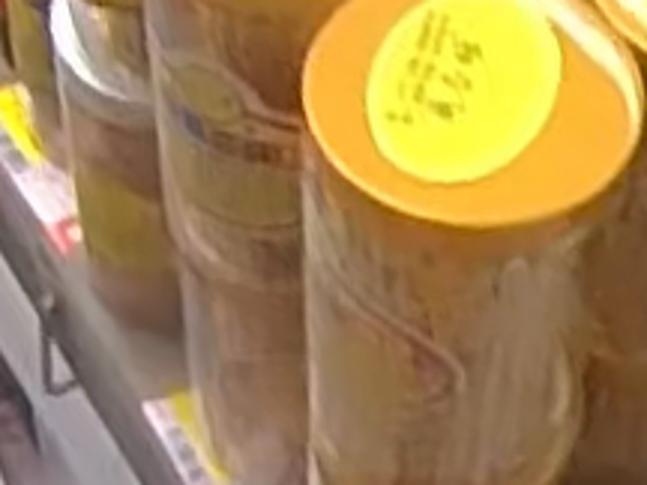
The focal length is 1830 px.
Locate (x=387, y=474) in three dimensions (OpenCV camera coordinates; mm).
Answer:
(19, 68, 534)

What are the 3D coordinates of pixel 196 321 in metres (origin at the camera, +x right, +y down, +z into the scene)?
(-0.046, 0.028, 0.656)

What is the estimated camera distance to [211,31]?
1.643 ft

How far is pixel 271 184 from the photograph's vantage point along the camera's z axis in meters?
0.539

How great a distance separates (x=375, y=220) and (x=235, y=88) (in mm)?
86

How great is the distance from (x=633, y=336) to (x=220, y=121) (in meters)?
0.145

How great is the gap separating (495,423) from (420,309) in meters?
0.065

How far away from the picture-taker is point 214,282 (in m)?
0.608

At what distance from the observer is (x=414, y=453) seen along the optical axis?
51.5 centimetres

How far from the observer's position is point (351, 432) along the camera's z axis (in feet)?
1.745

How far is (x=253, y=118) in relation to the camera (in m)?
0.516

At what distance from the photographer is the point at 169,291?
71.2 cm

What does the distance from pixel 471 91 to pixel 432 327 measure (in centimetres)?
6.2

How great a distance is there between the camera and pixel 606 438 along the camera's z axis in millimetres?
637

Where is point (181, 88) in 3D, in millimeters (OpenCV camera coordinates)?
(-41, -45, 528)

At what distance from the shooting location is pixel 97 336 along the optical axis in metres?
0.747
